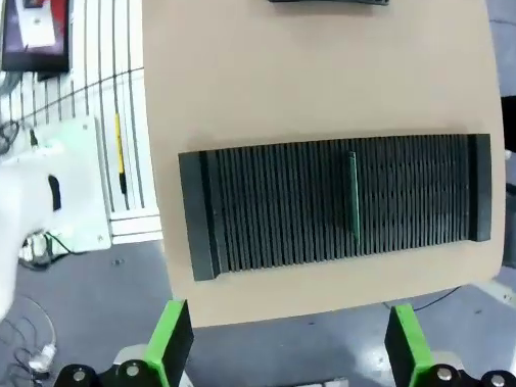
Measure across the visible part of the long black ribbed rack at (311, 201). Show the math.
Actual size ≈ 17.6 cm
Edges: (333, 140), (345, 256)
Size in pixels = √((345 − 333)² + (256 − 140)²) = 117 px
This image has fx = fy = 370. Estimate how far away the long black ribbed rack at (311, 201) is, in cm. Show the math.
Depth = focal length × actual size ÷ size in pixels = 370 × 17.6 ÷ 117 = 55.7 cm
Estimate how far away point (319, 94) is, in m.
0.52
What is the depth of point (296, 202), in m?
0.52
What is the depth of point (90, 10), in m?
0.56
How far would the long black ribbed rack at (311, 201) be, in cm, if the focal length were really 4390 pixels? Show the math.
Depth = focal length × actual size ÷ size in pixels = 4390 × 17.6 ÷ 117 = 660.4 cm
